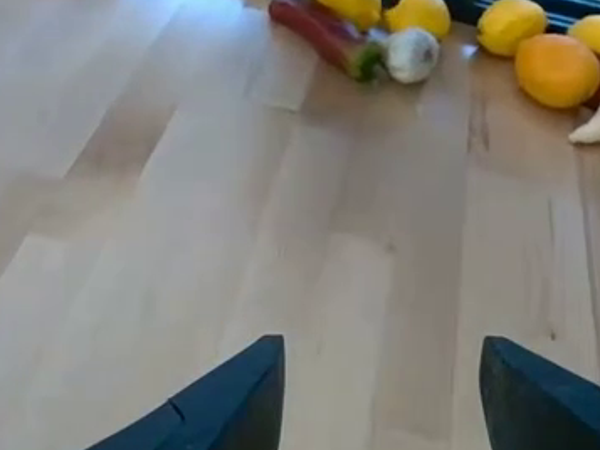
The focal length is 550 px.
Pulling the garlic bulb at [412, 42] to centre it in the picture: is the leading edge its right or left side?
Answer: Left.
Suppose the garlic bulb is slid to the right in the camera's view while the gripper stays still. Relative to the gripper, is the garlic bulb moving away from it or toward it?
Answer: Away from it.
